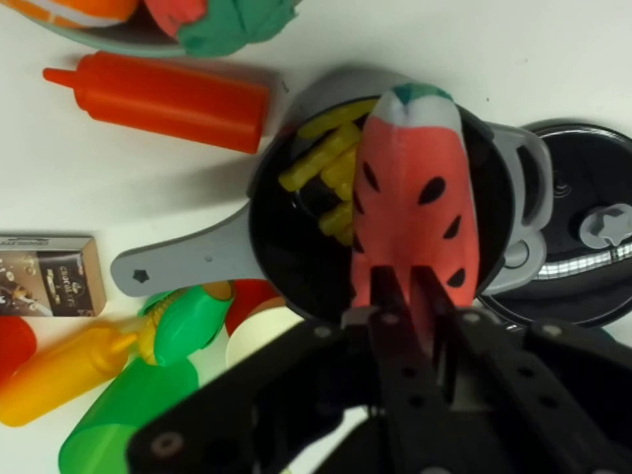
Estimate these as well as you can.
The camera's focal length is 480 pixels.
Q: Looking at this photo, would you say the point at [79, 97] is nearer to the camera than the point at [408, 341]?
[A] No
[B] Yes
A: A
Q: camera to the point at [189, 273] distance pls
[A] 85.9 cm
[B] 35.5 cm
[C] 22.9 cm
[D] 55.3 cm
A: C
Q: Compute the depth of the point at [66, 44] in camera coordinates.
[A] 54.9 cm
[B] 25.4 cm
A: B
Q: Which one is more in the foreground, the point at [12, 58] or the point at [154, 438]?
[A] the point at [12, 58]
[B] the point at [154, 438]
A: B
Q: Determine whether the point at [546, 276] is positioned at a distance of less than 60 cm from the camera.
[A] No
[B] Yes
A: B
